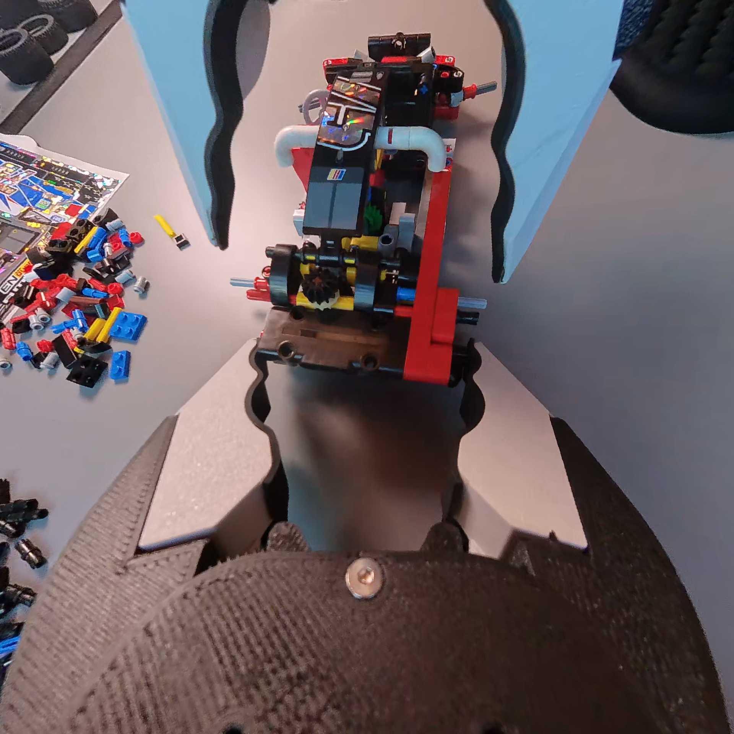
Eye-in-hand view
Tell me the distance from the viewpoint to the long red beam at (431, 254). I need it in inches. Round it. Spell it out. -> five inches
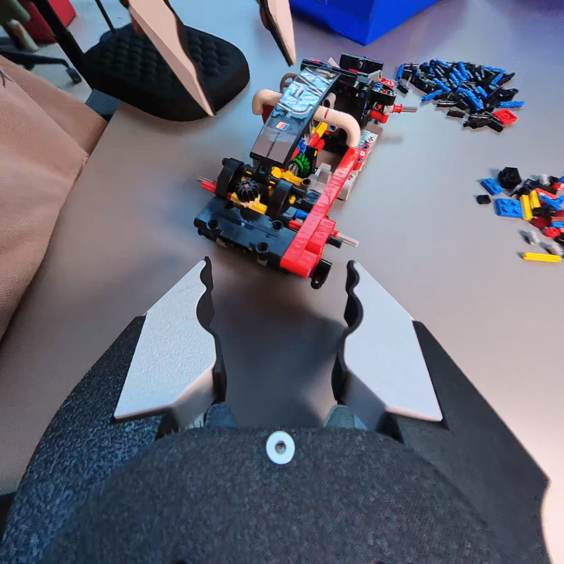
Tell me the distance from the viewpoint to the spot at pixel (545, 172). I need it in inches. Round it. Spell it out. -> eight inches
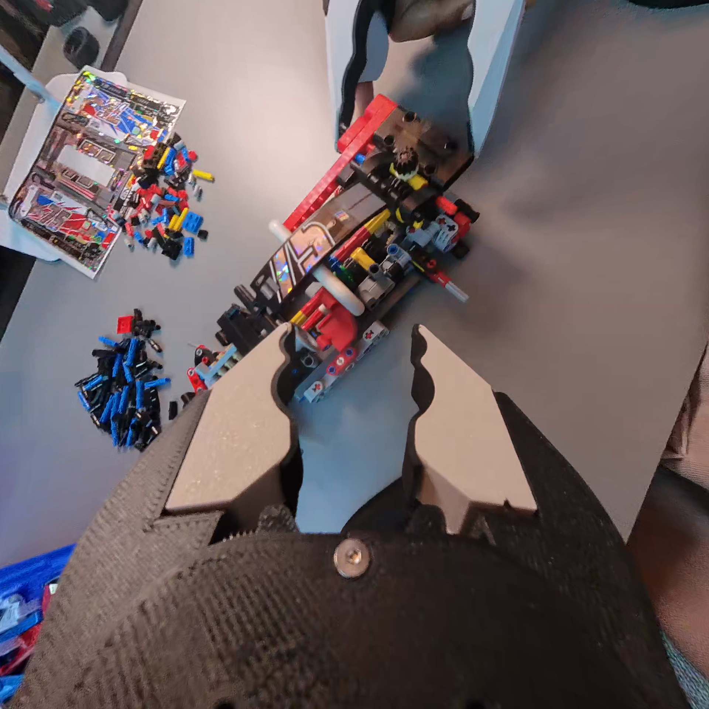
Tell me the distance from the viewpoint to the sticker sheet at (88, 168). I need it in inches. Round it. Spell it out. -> thirteen inches
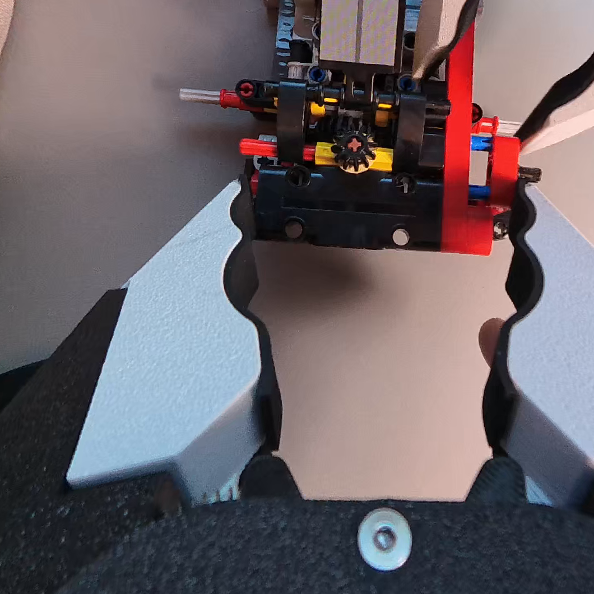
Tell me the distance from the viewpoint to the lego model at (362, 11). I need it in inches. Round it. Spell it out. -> four inches
